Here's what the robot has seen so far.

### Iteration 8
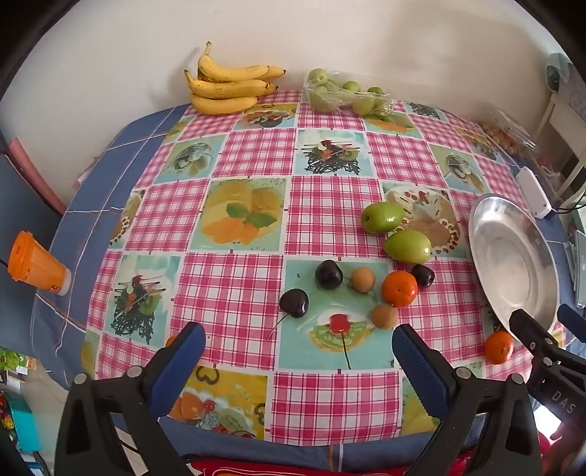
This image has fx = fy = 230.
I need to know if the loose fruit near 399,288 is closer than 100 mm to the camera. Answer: No.
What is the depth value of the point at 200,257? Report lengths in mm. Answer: Estimated at 253 mm.

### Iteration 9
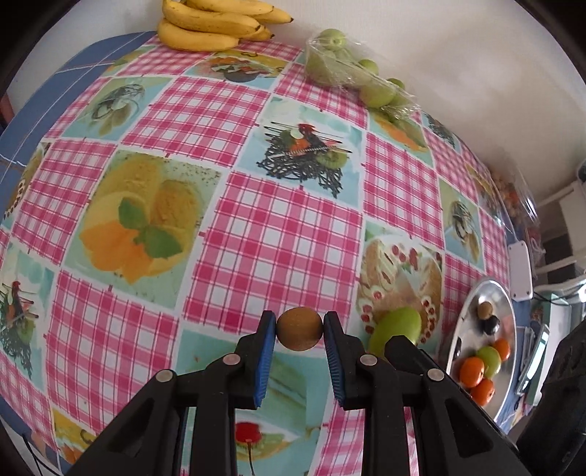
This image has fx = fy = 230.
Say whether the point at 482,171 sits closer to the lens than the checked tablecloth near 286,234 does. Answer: No.
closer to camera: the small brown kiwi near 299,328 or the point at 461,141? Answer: I'd say the small brown kiwi near 299,328.
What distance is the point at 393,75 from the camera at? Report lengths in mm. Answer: 273 mm or so.
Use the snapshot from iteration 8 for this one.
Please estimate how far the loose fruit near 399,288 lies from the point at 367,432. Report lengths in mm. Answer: Best guess: 146 mm.
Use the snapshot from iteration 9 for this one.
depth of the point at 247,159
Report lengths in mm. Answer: Estimated at 180 mm.
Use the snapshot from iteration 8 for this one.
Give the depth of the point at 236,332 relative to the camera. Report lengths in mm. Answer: I'd estimate 214 mm.
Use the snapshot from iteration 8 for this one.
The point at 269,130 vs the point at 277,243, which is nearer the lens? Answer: Pretty sure it's the point at 277,243.
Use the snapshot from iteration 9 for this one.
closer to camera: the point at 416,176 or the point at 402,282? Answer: The point at 402,282 is in front.
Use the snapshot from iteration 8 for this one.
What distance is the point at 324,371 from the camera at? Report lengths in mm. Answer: 193 mm or so.
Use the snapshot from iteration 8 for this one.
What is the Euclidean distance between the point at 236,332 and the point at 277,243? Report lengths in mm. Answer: Approximately 108 mm.
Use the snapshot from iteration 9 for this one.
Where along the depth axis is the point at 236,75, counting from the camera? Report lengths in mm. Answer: I'd say 205 mm.
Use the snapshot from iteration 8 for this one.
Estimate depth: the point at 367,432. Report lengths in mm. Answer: I'd say 159 mm.
